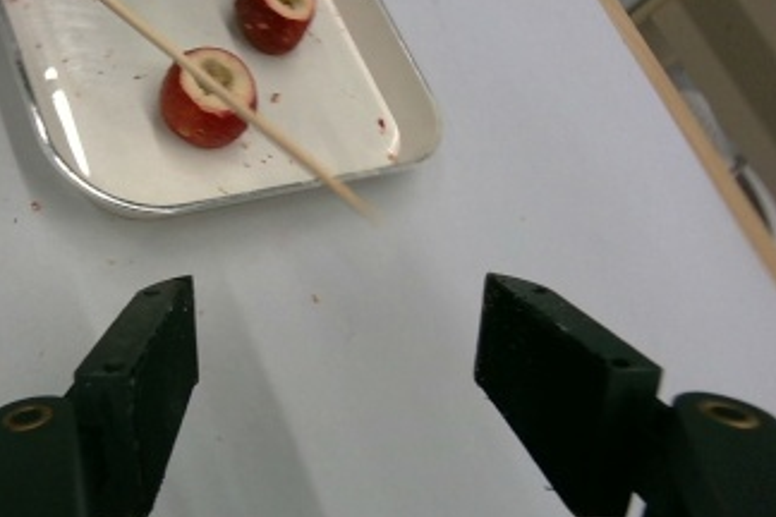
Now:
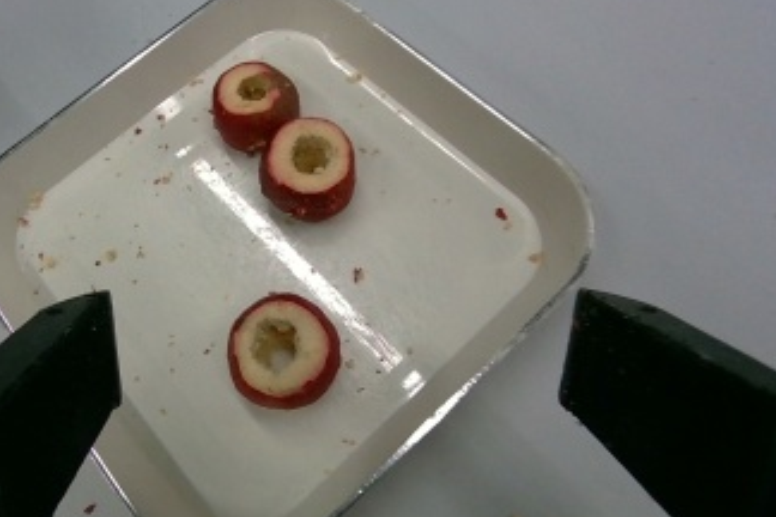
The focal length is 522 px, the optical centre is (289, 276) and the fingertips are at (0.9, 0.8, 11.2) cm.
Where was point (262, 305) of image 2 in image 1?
[215, 50]
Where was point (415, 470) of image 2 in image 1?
[261, 236]
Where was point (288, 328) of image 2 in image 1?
[224, 81]
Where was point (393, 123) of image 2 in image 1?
[336, 33]
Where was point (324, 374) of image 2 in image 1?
[241, 116]
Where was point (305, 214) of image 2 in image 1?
[262, 30]
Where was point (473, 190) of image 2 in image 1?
[370, 100]
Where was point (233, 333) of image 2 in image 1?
[182, 57]
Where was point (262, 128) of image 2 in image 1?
out of view
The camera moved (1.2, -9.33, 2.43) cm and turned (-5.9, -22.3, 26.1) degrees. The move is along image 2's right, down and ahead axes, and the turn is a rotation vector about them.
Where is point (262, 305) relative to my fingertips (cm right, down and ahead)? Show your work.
Match in image 1: (215, 50)
Lens distortion: small
Corrected for the turn = (215, 50) rotated by (5.9, 22.3, -26.1) degrees = (306, 1)
Shift in y = 1 − 305 = -304 px
Pixels from centre = 1 − 276 = -275 px
Depth = (focal length × move down − pixels from centre × move ahead) / shift = (522 × (-9.33) − (-275) × 2.43) / (-304) = (-4870.26 − (-668.25)) / (-304) = -4202.01 / (-304) = 13.8 cm
Right of the camera = (x − centre x) × depth / focal length = (262 − 289) × 13.8 / 522 = -0.7 cm
Down from the camera = (y − centre y) × depth / focal length = (305 − 276) × 13.8 / 522 = 0.8 cm
Offset = (right, down, depth) − fingertips = (-0.7, 0.8, 13.8) − (0.9, 0.8, 11.2) = (-1.6, 0.0, 2.6) cm
Between the fingers? no
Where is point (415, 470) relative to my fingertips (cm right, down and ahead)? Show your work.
Match in image 1: (261, 236)
Lens distortion: small
Corrected for the turn = (261, 236) rotated by (5.9, 22.3, -26.1) degrees = (436, 149)
Shift in y = 149 − 470 = -321 px
Pixels from centre = 149 − 276 = -127 px
Depth = (focal length × move down − pixels from centre × move ahead) / shift = (522 × (-9.33) − (-127) × 2.43) / (-321) = (-4870.26 − (-308.61)) / (-321) = -4561.65 / (-321) = 14.2 cm
Right of the camera = (x − centre x) × depth / focal length = (415 − 289) × 14.2 / 522 = 3.4 cm
Down from the camera = (y − centre y) × depth / focal length = (470 − 276) × 14.2 / 522 = 5.3 cm
Offset = (right, down, depth) − fingertips = (3.4, 5.3, 14.2) − (0.9, 0.8, 11.2) = (2.5, 4.5, 3.0) cm
Between the fingers? no
